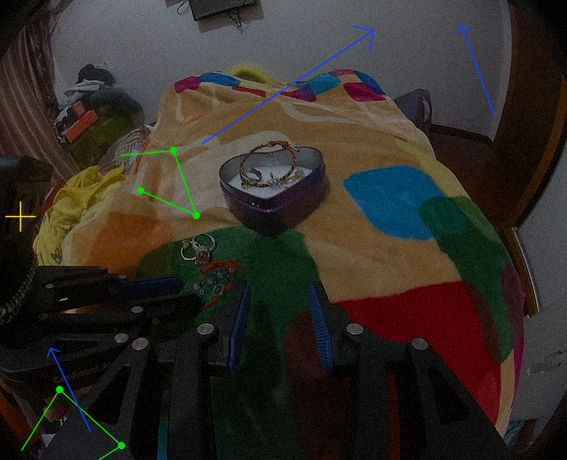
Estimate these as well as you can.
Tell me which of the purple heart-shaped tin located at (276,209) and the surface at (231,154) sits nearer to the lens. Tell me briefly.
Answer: The purple heart-shaped tin located at (276,209).
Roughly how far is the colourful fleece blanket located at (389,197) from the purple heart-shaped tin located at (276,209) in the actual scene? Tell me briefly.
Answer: About 0.108 metres, straight-line.
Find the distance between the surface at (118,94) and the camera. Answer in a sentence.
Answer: I'd estimate 1.062 metres.
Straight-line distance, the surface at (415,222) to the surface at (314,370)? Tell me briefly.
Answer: roughly 0.139 metres
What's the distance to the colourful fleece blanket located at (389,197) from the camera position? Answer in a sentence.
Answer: I'd say 0.180 metres.
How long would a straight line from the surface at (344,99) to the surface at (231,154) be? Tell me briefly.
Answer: Looks like 0.475 metres.
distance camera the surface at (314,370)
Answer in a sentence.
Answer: It's 0.105 metres away.
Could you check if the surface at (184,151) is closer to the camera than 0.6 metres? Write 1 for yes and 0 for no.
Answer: 1
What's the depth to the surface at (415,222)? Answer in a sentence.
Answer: I'd estimate 0.157 metres.
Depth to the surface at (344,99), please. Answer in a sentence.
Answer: The camera is 0.543 metres from the surface at (344,99).
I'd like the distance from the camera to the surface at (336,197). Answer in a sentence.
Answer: I'd estimate 0.195 metres.
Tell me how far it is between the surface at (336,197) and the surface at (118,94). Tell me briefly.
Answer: About 1.822 metres.
